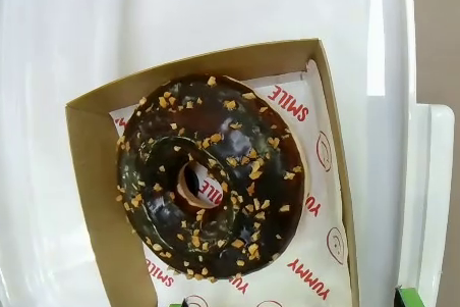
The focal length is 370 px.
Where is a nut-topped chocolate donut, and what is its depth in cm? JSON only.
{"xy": [208, 120], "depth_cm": 13.9}
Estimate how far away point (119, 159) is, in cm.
16.2
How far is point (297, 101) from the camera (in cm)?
16.2
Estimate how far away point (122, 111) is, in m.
0.174
